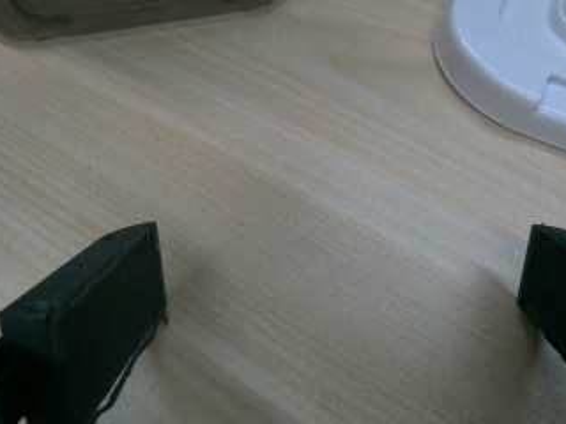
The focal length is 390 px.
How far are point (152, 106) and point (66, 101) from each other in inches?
1.19

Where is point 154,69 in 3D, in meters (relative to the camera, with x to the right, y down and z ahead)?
(-0.045, -0.051, 0.139)

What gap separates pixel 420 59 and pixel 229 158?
7.9cm

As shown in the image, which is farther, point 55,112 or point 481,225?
point 55,112

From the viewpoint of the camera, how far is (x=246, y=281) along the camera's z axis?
10.1cm

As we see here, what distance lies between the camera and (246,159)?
0.119 meters

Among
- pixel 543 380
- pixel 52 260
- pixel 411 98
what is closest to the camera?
pixel 543 380

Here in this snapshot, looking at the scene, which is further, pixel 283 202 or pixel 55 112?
pixel 55 112

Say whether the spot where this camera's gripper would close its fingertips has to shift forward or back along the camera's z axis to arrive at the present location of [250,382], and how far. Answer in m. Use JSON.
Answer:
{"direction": "back", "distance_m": 0.022}

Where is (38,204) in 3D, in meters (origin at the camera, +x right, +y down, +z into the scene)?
(-0.071, -0.002, 0.116)

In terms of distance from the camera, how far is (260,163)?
11.8 centimetres

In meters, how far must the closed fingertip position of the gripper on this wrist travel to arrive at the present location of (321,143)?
0.030

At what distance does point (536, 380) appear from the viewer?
0.086 meters

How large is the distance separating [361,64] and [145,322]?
0.111m

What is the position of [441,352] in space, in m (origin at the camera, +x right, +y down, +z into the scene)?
(0.038, 0.034, 0.090)

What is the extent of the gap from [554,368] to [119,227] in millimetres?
118

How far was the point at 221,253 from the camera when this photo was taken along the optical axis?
0.345ft

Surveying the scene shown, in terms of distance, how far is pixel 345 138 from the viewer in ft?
0.398

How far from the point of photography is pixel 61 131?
128 mm

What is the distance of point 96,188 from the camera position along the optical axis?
117 millimetres

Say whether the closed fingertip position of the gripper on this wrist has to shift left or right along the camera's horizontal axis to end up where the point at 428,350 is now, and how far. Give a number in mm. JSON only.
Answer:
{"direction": "right", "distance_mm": 19}

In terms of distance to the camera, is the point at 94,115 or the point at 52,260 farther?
the point at 94,115

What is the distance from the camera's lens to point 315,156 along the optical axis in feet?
0.389

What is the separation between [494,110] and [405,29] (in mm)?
49

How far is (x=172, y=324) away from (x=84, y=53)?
0.357 feet

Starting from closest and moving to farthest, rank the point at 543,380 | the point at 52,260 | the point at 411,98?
the point at 543,380
the point at 52,260
the point at 411,98

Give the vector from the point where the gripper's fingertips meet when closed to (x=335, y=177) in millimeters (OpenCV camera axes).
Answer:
(0, -17, 3)
